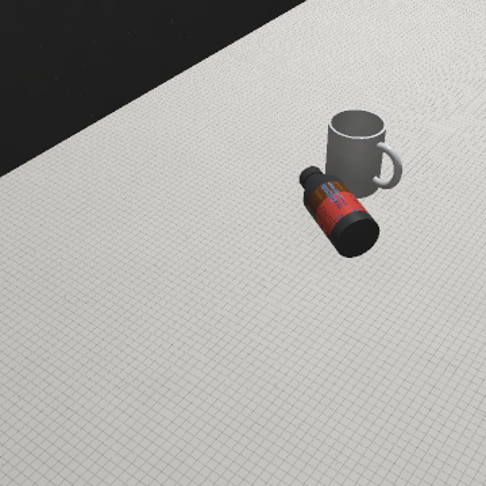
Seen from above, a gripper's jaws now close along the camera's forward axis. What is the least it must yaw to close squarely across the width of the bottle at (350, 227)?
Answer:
69°.
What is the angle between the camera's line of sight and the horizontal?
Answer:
40°.
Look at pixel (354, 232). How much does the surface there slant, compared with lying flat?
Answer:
90°.
